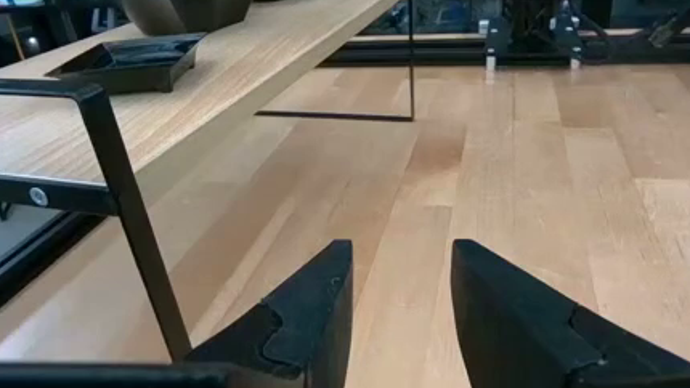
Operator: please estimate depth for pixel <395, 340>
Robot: Roughly 293 millimeters.
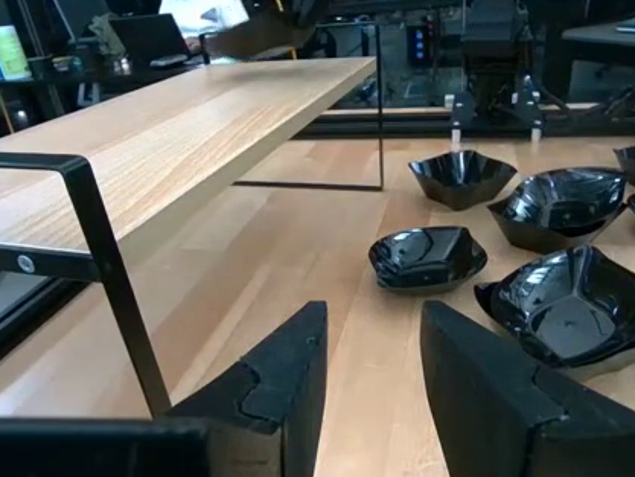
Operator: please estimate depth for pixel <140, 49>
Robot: Roughly 2033 millimeters.
